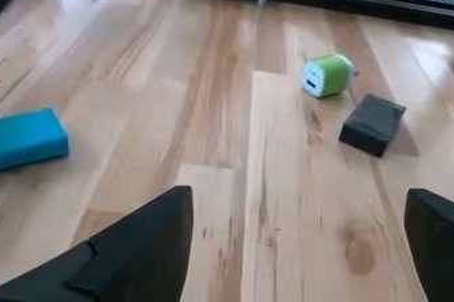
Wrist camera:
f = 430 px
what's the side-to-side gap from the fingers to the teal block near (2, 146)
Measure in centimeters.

16.0 to the left

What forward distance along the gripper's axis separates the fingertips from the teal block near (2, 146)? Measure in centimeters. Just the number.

13.2

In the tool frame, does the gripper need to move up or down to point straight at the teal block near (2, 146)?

down

